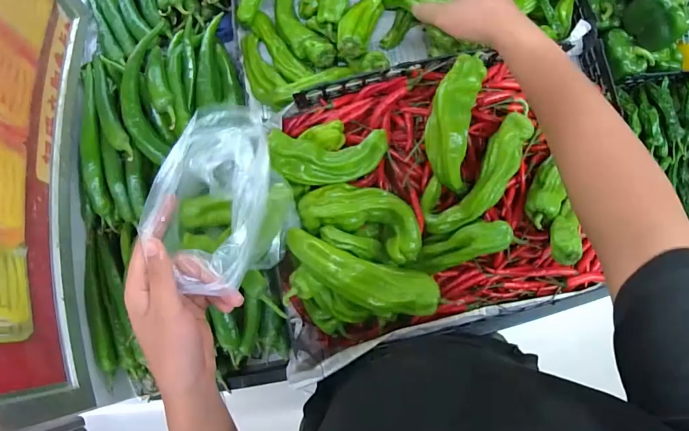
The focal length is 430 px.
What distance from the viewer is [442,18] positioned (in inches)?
15.27

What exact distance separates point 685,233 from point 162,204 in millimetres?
402

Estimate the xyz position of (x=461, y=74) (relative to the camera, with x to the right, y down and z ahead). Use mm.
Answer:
(126, -160, 448)

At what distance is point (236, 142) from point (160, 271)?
0.128 metres

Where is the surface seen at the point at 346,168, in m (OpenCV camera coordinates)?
(0.002, -0.053, 0.479)

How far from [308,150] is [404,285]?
7.20 inches

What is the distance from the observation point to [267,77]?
577mm

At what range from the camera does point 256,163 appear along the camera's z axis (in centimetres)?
36.7

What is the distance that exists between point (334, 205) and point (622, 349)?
1.068 feet

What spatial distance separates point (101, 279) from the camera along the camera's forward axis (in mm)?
504

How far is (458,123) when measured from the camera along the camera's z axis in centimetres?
43.4

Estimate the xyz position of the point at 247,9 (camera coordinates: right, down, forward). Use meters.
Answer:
(-0.148, -0.290, 0.548)

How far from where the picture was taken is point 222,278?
0.309 metres

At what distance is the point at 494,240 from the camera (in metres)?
0.451

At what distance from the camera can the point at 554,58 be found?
1.007 ft

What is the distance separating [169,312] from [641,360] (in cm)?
32.5

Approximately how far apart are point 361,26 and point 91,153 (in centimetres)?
39.1

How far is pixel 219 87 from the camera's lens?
20.87 inches
